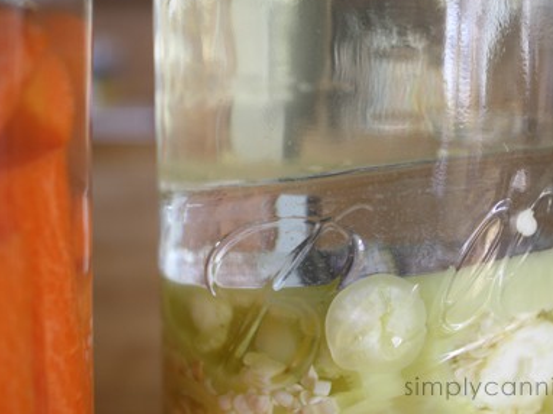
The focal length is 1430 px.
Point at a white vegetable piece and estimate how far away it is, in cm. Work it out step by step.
Pixel: (377, 324)
Opposite edges: (330, 353), (419, 296)
Size in the image = √((419 − 330)² + (353 − 296)²) = 106 px
Real size ≈ 2.1 cm
Distance = focal length × real size / size in the image = 1430 × 2.1 / 106 = 28.3 cm
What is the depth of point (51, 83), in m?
0.273
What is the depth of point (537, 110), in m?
0.297
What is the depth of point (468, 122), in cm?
28.8
